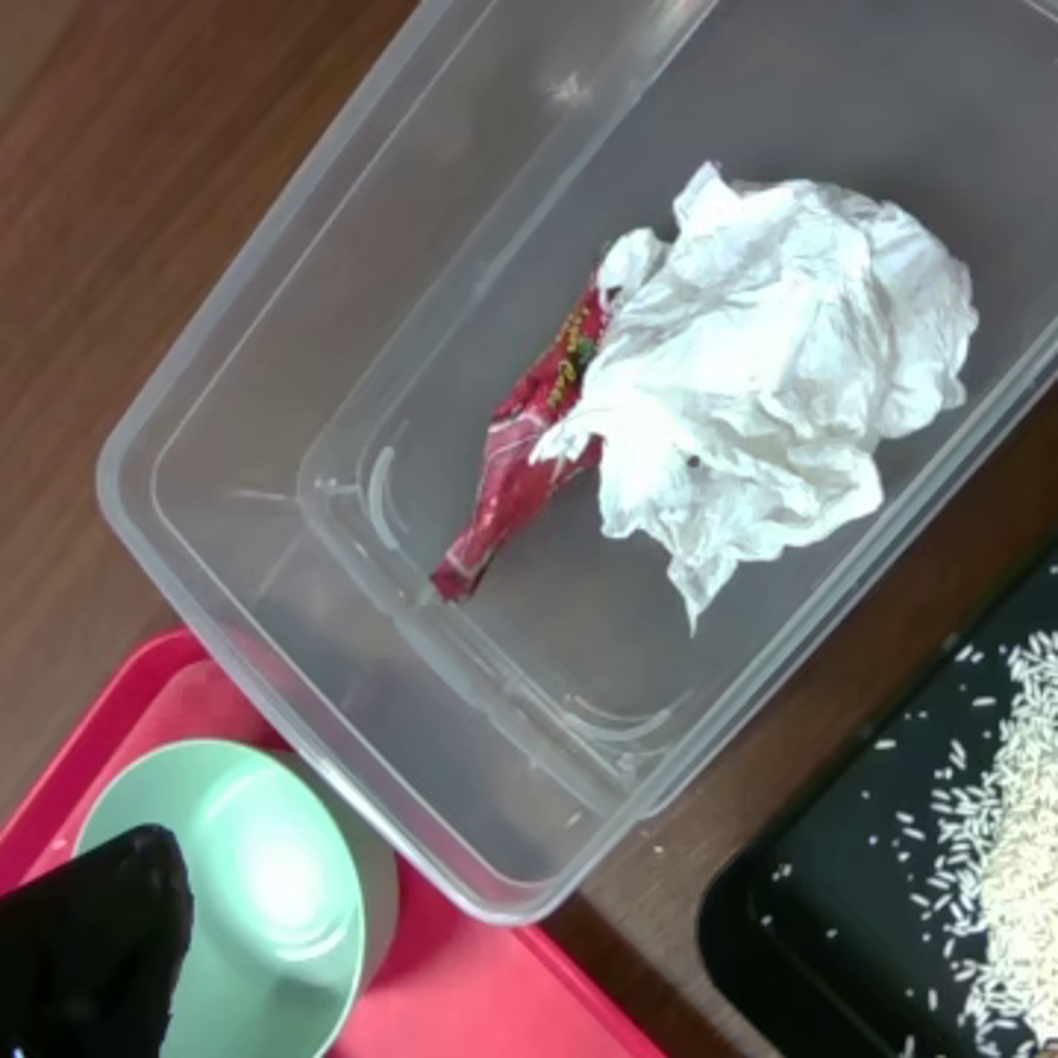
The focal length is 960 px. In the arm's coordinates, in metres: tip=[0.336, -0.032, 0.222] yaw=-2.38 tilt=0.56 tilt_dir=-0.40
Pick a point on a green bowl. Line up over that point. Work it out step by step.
Green bowl: pixel (283, 953)
Going straight down, the gripper lands at: (816, 686)
Offset right in the image ≈ -0.192 m
Offset up in the image ≈ -0.100 m
Image right, in the arm's axes = (cos(yaw), sin(yaw)) = (cos(-2.38), sin(-2.38)) = (-0.724, -0.690)
Image up, in the arm's axes = (-sin(yaw), cos(yaw)) = (0.690, -0.724)
Move = offset right * image right + offset up * image up = -0.192 * (-0.724, -0.690) + (-0.100) * (0.690, -0.724) = (0.070, 0.205) m
New position = tip + move = (0.336, -0.032) + (0.070, 0.205) = (0.406, 0.173) m
Length of the move = sqrt(0.070^2 + 0.205^2) = 0.217 m
Lined up to begin with (within 0.02 m)? 0.217 >= 0.02, so no
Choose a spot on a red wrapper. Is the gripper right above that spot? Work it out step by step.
Red wrapper: pixel (518, 486)
Going straight down, the gripper lands at: (816, 686)
Offset right in the image ≈ -0.099 m
Offset up in the image ≈ 0.068 m
Image right, in the arm's axes = (cos(yaw), sin(yaw)) = (cos(-2.38), sin(-2.38)) = (-0.724, -0.690)
Image up, in the arm's axes = (-sin(yaw), cos(yaw)) = (0.690, -0.724)
Move = offset right * image right + offset up * image up = -0.099 * (-0.724, -0.690) + 0.068 * (0.690, -0.724) = (0.119, 0.019) m
New position = tip + move = (0.336, -0.032) + (0.119, 0.019) = (0.455, -0.013) m
Length of the move = sqrt(0.119^2 + 0.019^2) = 0.121 m
Lined up (within 0.02 m)? 0.121 >= 0.02, so no
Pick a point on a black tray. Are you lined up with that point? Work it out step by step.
Black tray: pixel (824, 968)
Going straight down, the gripper lands at: (816, 686)
Offset right in the image ≈ 0.001 m
Offset up in the image ≈ -0.093 m
Image right, in the arm's axes = (cos(yaw), sin(yaw)) = (cos(-2.38), sin(-2.38)) = (-0.724, -0.690)
Image up, in the arm's axes = (-sin(yaw), cos(yaw)) = (0.690, -0.724)
Move = offset right * image right + offset up * image up = 0.001 * (-0.724, -0.690) + (-0.093) * (0.690, -0.724) = (-0.065, 0.067) m
New position = tip + move = (0.336, -0.032) + (-0.065, 0.067) = (0.271, 0.035) m
Length of the move = sqrt((-0.065)^2 + 0.067^2) = 0.093 m
Lined up (within 0.02 m)? 0.093 >= 0.02, so no
